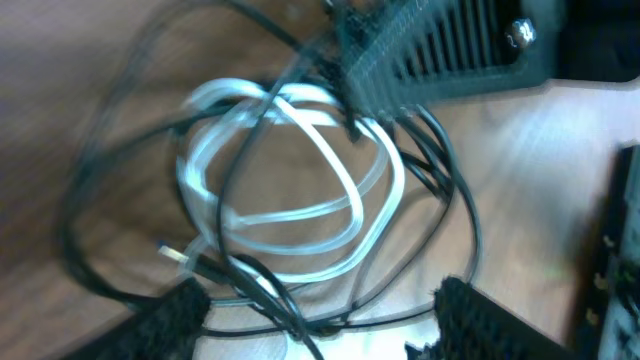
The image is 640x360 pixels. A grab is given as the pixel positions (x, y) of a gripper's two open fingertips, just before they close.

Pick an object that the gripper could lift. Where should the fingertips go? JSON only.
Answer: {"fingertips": [[330, 189], [357, 175]]}

